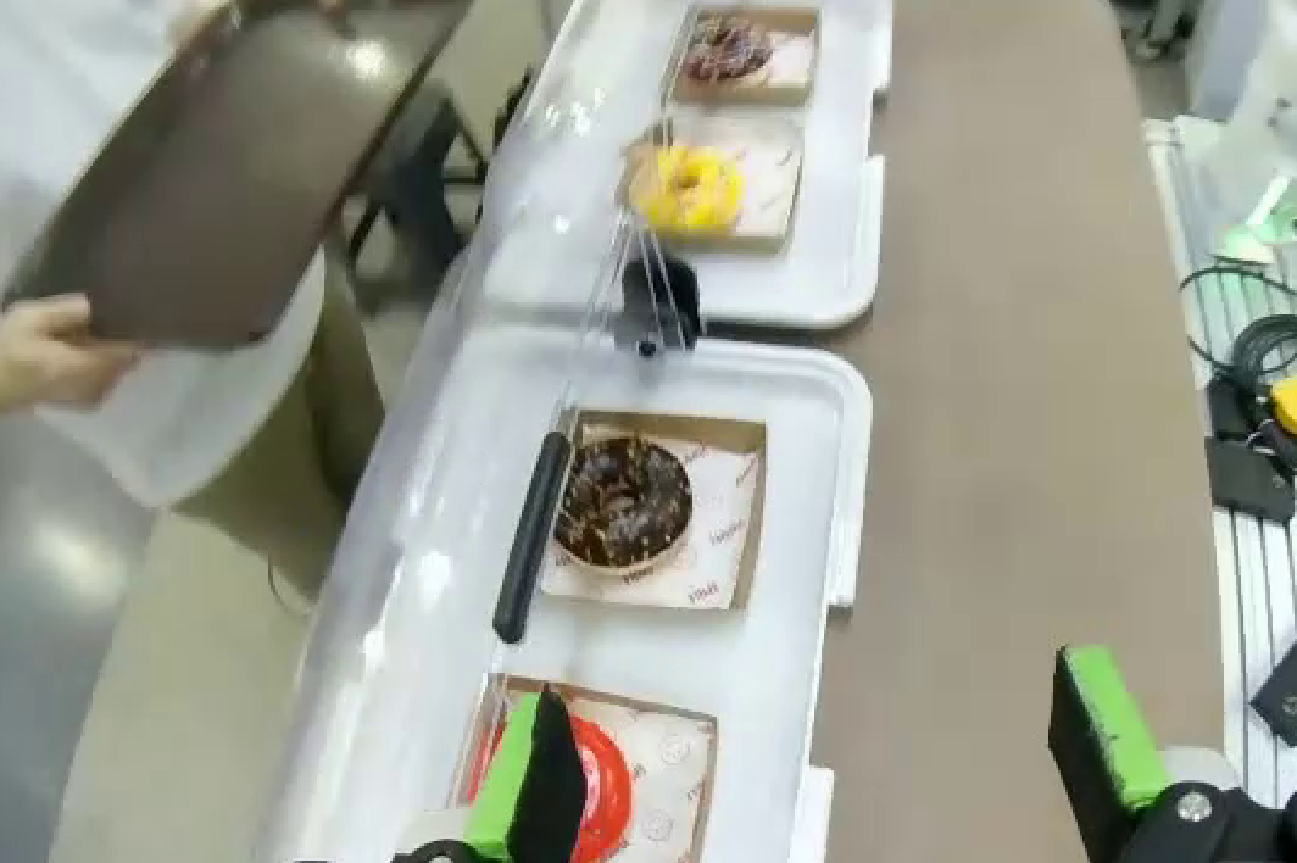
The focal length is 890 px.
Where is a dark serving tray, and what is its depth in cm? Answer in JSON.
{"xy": [284, 71], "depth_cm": 56.4}
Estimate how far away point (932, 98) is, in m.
0.804
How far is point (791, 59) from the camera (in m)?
0.778
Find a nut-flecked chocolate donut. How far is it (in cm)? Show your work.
Pixel: (625, 510)
Opposite edges: (610, 569), (644, 440)
Size in the image = sqrt((644 - 610)**2 + (569 - 440)**2) = 133 px
Real size ~ 8.9 cm
Depth = focal length * real size / size in the image = 890 * 8.9 / 133 = 59.6 cm
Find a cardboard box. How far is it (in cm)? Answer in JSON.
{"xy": [781, 84], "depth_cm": 74.9}
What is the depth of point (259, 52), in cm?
57.8
